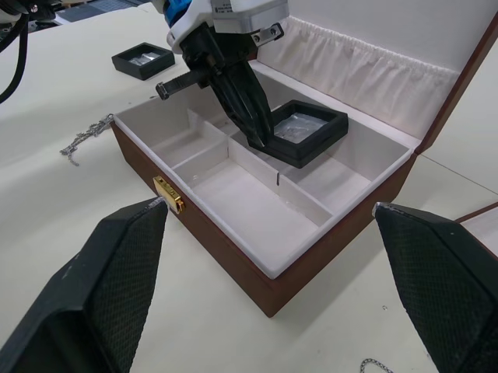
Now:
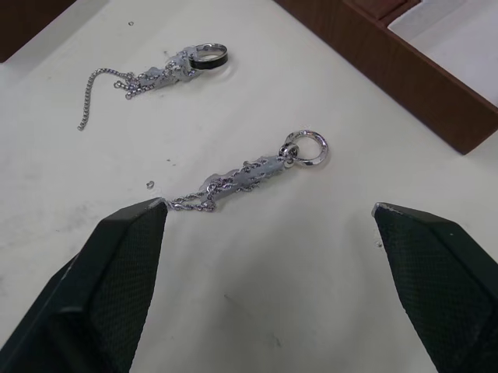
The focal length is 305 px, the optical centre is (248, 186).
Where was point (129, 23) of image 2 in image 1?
[384, 307]
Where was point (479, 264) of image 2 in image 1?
on the gripper
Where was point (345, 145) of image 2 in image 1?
out of view
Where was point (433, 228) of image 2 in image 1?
on the gripper
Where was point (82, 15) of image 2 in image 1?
[336, 283]
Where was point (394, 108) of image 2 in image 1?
out of view
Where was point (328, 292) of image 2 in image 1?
out of view
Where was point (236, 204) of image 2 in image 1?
out of view
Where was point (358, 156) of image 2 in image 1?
out of view
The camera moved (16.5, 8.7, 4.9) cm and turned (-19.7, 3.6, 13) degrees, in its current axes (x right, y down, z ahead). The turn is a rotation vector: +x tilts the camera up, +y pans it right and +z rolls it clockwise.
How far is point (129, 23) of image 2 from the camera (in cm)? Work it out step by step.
Match in image 1: (384, 307)
Lens distortion: small
Without the rotation = (384, 307) rotated by (19.7, -3.6, -13) degrees = (365, 167)
Disparity in x = 365 - 129 = 236 px
Pixels from centre = 365 - 248 = 117 px
Depth = (focal length × move right - pixels from centre × move ahead) / disparity = (305 × 16.5 - 117 × 4.9) / 236 = (5032.5 - 573.3) / 236 = 4459.2 / 236 = 18.9 cm
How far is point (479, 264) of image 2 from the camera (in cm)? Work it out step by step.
Match in image 1: it moves with the camera, so can't triangulate
Estimated depth ≈ 6.3 cm
